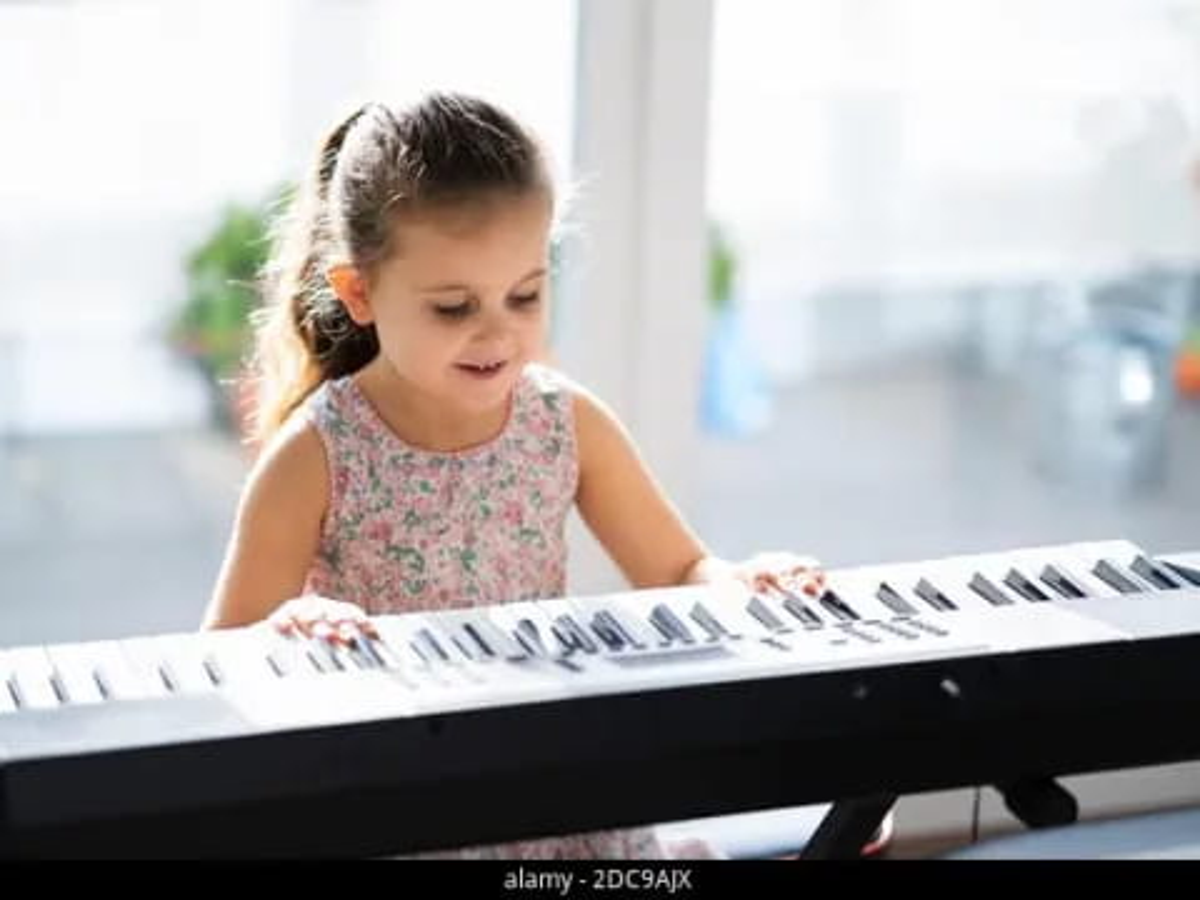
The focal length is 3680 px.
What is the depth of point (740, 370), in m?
3.771
